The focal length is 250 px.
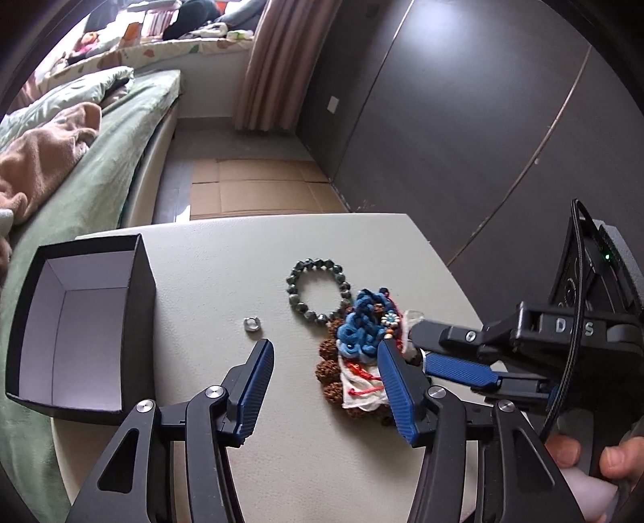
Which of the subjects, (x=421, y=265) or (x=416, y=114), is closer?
(x=421, y=265)

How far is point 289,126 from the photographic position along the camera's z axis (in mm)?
1415

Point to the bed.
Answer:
(100,161)

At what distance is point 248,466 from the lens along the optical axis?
12.1 centimetres

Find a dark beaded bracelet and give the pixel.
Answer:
(318, 291)

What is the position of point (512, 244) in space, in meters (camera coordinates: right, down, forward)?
(0.469, -0.088, 0.484)

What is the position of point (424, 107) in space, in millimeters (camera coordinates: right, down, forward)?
(332, -571, 627)

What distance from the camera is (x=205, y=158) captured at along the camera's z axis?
1.075m

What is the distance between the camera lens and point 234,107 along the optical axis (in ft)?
3.963

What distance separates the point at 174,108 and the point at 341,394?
1397mm

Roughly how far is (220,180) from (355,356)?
3.591 ft

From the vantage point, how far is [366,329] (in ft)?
0.581

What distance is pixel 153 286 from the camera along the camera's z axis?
0.540ft

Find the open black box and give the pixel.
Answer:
(80, 322)

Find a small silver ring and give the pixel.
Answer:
[252, 323]

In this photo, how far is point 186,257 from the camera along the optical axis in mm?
201

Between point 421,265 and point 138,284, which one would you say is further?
point 421,265

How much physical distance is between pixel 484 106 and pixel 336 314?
2.308 feet

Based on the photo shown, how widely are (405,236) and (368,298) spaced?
0.161 m

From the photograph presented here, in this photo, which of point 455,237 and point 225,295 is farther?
point 455,237

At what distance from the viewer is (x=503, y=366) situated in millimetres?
225
